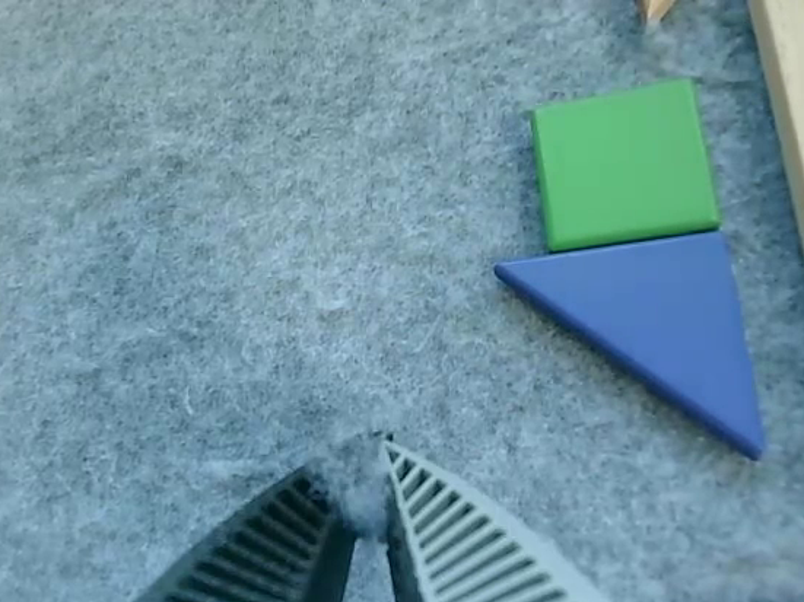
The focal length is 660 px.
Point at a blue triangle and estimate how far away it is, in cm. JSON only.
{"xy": [655, 302], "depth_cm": 13.3}
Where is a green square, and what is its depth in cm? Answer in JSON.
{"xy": [623, 159], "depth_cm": 14.0}
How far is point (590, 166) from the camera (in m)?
0.141
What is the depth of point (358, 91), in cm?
17.2
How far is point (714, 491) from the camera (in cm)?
13.3
